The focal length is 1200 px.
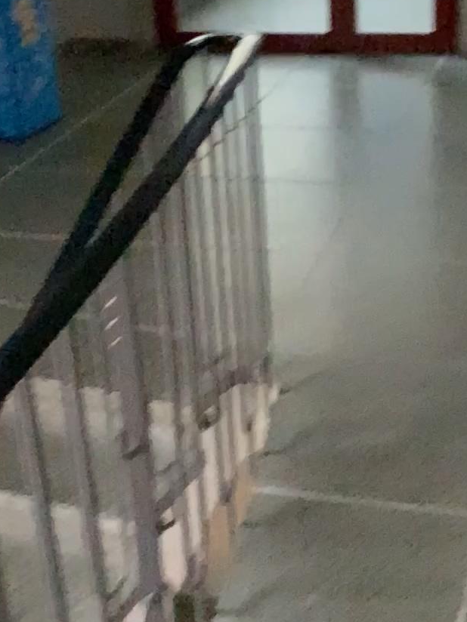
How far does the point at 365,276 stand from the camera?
3702 millimetres

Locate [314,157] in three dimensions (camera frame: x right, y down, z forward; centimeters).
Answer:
(33, -62, 482)

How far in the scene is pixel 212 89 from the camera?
285 cm

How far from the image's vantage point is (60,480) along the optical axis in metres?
2.94

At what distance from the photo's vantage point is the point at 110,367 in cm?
278

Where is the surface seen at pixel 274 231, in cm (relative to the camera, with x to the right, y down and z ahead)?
(14, -27, 411)

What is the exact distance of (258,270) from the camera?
131 inches

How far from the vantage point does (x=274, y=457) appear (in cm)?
285

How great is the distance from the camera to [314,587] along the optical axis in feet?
7.88

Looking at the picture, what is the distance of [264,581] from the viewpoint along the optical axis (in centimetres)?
243

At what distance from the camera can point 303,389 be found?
3.11 meters
